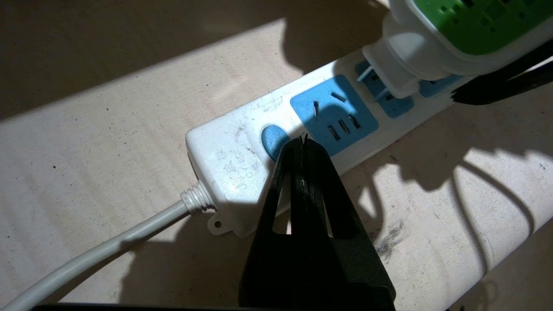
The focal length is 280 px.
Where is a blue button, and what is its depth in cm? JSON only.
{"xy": [275, 138], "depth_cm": 13.3}
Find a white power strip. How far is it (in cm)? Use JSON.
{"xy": [233, 163], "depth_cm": 12.9}
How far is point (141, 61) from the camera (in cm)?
16.6
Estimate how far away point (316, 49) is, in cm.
18.8
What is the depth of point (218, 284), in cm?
14.2
